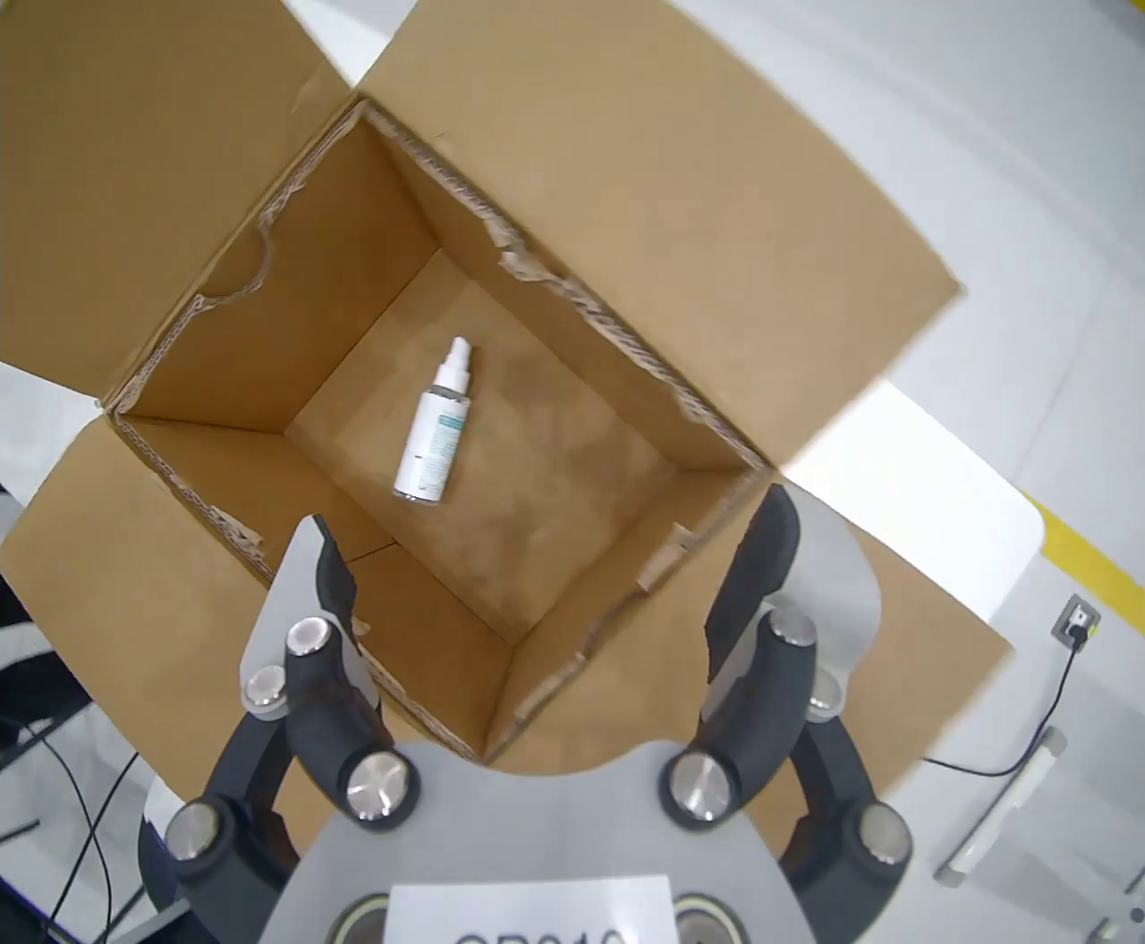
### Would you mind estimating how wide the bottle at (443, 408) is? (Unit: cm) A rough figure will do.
approximately 4 centimeters

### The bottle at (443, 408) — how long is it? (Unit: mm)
approximately 143 millimeters

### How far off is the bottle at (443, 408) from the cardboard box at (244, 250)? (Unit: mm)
approximately 163 millimeters

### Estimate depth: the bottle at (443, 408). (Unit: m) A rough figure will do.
approximately 0.36 meters

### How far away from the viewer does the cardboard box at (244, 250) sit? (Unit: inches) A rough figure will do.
approximately 10 inches

